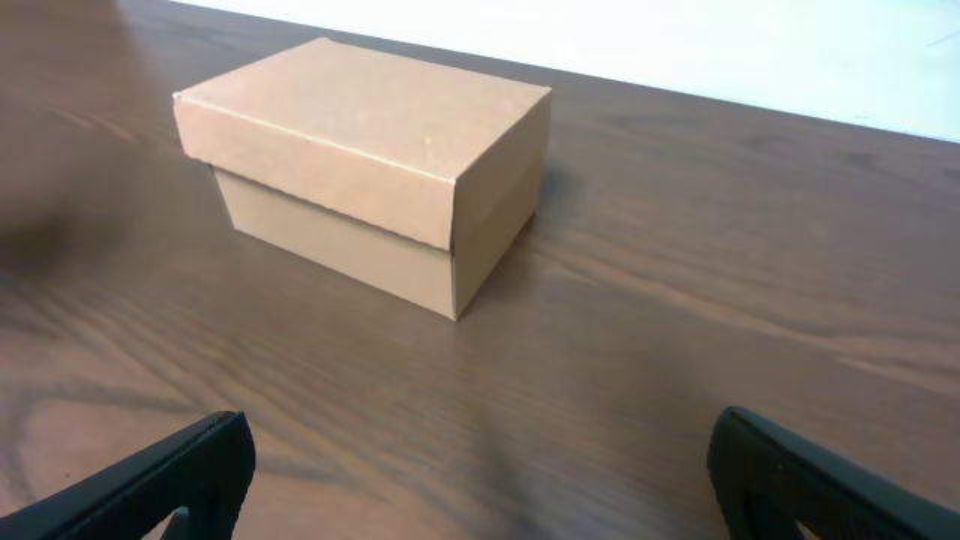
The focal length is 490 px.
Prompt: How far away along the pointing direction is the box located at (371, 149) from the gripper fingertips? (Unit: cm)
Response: Approximately 17.8cm.

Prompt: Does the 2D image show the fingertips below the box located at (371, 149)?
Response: Yes.

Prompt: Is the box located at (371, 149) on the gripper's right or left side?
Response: It's left for the box located at (371, 149).

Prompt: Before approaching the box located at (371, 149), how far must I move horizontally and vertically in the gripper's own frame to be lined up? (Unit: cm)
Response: Move 5.4cm left and 2.3cm up.

